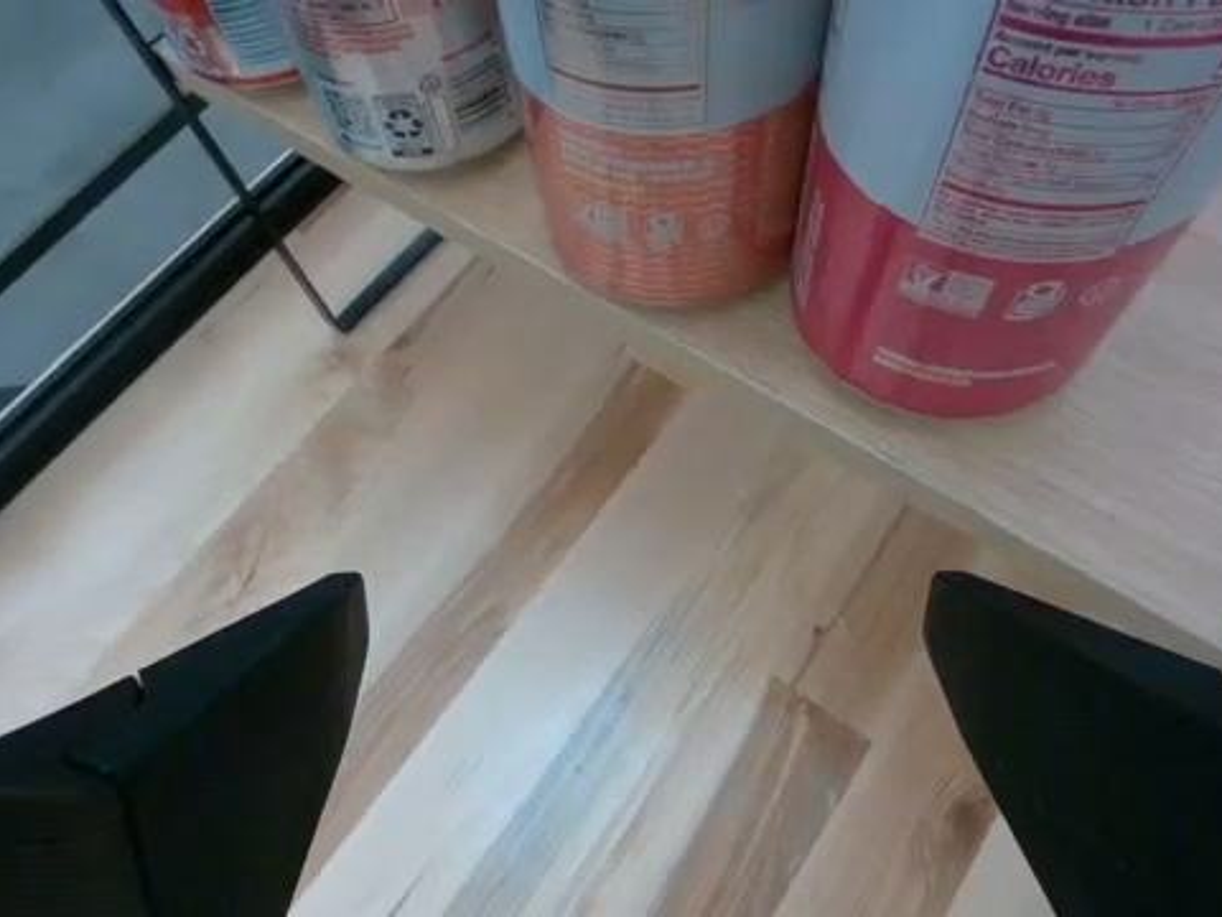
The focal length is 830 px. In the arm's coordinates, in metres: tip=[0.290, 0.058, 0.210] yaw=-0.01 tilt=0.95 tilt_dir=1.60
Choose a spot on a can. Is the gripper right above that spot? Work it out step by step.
Can: at (1042, 123)
Where the gripper would land: (636, 860)
Gap right in the picture ≈ 0.055 m
Gap up in the picture ≈ 0.056 m
Picture right, in the arm's axes = (cos(yaw), sin(yaw)) = (cos(-0.01), sin(-0.01)) = (1.000, -0.010)
Picture up, in the arm's axes = (-sin(yaw), cos(yaw)) = (0.010, 1.000)
Move = gap right × picture right + gap up × picture up = 0.055 × (1.000, -0.010) + 0.056 × (0.010, 1.000) = (0.056, 0.055) m
Target = tip + move = (0.290, 0.058) + (0.056, 0.055) = (0.346, 0.113) m
Length of the move = √(0.056² + 0.055²) = 0.078 m
Lined up (within 0.02 m)? 0.078 ≥ 0.02, so no
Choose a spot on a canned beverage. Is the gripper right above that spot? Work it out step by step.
Canned beverage: at (403, 54)
Where the gripper would land: (636, 860)
Gap right in the picture ≈ -0.049 m
Gap up in the picture ≈ 0.137 m
Picture right, in the arm's axes = (cos(yaw), sin(yaw)) = (cos(-0.01), sin(-0.01)) = (1.000, -0.010)
Picture up, in the arm's axes = (-sin(yaw), cos(yaw)) = (0.010, 1.000)
Move = gap right × picture right + gap up × picture up = -0.049 × (1.000, -0.010) + 0.137 × (0.010, 1.000) = (-0.048, 0.137) m
Target = tip + move = (0.290, 0.058) + (-0.048, 0.137) = (0.242, 0.195) m
Length of the move = √((-0.048)² + 0.137²) = 0.145 m
Lined up (within 0.02 m)? 0.145 ≥ 0.02, so no
